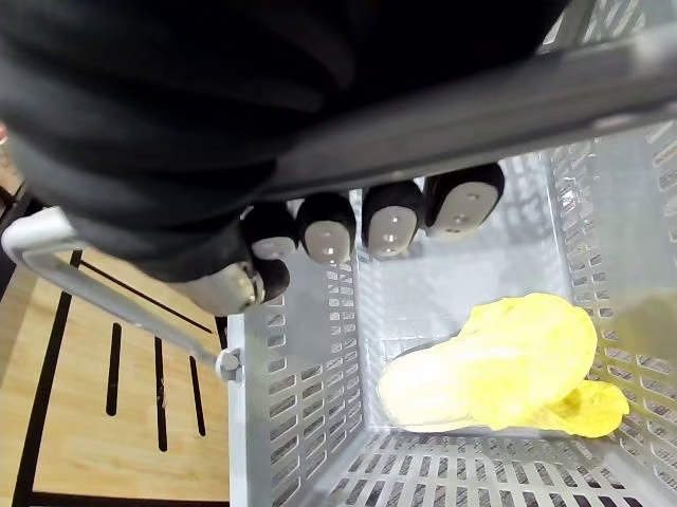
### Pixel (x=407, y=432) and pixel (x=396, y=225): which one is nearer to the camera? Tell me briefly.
That would be pixel (x=396, y=225).

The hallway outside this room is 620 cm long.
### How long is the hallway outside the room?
620 cm

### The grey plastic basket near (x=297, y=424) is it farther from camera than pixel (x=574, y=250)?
No.

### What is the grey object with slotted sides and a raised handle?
It is a plastic basket.

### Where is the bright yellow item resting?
Inside the grey plastic basket

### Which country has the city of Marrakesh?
Marrakesh is in Morocco.

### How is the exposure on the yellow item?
Overexposed, with washed-out highlights

